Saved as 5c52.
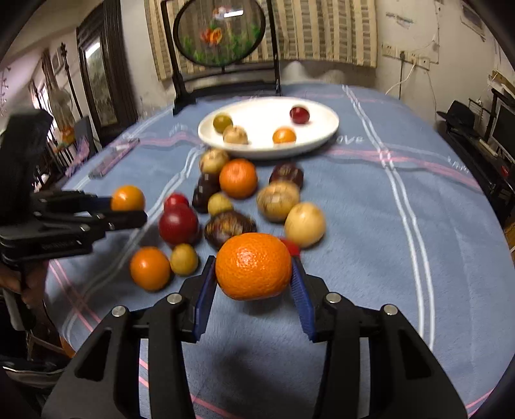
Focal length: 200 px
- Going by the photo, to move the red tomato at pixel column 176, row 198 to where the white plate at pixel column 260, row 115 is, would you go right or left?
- Right
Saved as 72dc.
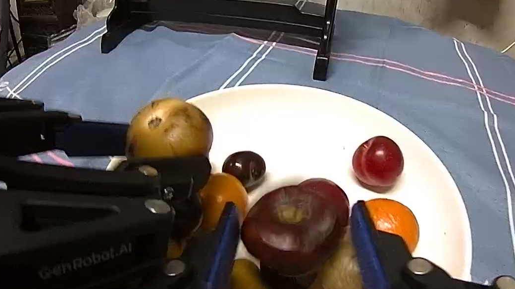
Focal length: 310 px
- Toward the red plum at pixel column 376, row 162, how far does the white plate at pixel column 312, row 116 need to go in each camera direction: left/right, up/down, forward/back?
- Right 4.4 centimetres, down 3.6 centimetres, back 6.0 centimetres
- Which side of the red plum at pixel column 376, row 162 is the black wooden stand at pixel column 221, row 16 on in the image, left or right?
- Left
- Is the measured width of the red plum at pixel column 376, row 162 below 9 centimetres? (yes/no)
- Yes
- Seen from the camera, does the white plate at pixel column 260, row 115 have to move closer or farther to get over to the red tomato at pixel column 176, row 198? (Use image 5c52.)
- Closer
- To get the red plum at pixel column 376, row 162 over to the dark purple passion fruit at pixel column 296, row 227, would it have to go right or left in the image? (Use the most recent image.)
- Left
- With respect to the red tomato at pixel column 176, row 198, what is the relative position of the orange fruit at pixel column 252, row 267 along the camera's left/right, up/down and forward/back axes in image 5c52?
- Right 8.6 centimetres, down 4.2 centimetres, back 10.8 centimetres
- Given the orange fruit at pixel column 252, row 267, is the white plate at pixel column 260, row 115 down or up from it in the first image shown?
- Up
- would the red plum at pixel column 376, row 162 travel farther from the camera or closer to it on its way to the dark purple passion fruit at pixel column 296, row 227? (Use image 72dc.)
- Closer
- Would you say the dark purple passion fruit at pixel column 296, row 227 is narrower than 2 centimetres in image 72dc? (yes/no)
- No
